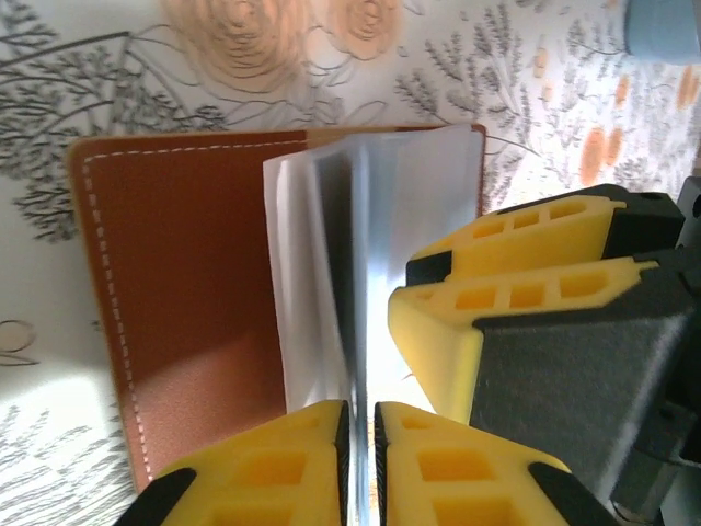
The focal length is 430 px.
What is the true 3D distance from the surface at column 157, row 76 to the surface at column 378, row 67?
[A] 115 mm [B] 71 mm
[B] 71 mm
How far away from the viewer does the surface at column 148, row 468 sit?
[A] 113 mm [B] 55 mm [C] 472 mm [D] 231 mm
[A] 113 mm
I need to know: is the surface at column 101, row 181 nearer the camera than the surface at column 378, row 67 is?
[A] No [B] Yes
[B] Yes
